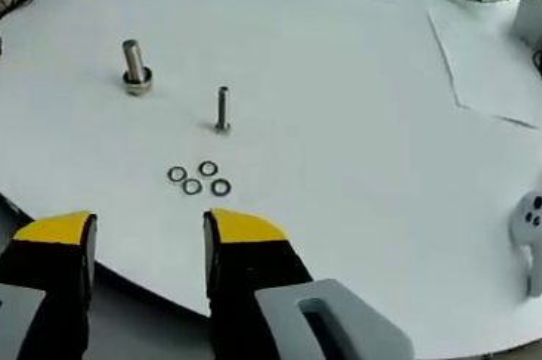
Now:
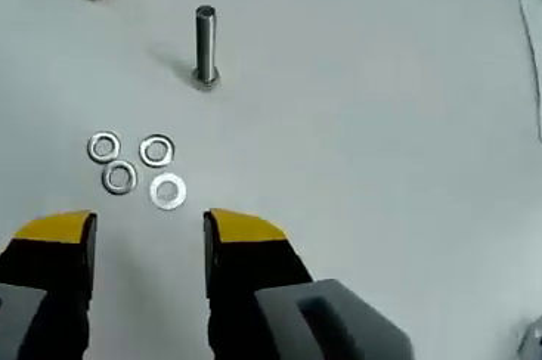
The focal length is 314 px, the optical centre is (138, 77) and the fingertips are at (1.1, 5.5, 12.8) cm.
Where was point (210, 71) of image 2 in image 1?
[225, 123]
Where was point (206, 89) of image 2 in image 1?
[224, 134]
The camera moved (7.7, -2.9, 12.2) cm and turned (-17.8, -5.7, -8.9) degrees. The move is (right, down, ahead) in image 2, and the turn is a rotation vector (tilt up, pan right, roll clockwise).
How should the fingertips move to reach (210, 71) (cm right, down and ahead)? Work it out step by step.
In image 1: (225, 123)
Lens distortion: too large to triangulate
Estimated depth: about 17.2 cm
Right of the camera = (x - centre x) * depth / focal length = (210 - 138) * 17.2 / 314 = 3.9 cm
Down from the camera = (y - centre y) * depth / focal length = (71 - 77) * 17.2 / 314 = -0.3 cm
Offset = (right, down, depth) - fingertips = (3.9, -0.3, 17.2) - (1.1, 5.5, 12.8) = (2.8, -5.8, 4.4) cm
If I closed now, would that point be between the fingertips? no
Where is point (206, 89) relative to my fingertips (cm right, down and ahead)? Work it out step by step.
In image 1: (224, 134)
Lens distortion: too large to triangulate
Estimated depth: about 18.2 cm
Right of the camera = (x - centre x) * depth / focal length = (206 - 138) * 18.2 / 314 = 3.9 cm
Down from the camera = (y - centre y) * depth / focal length = (89 - 77) * 18.2 / 314 = 0.7 cm
Offset = (right, down, depth) - fingertips = (3.9, 0.7, 18.2) - (1.1, 5.5, 12.8) = (2.8, -4.8, 5.4) cm
If I closed now, would that point be between the fingertips? no
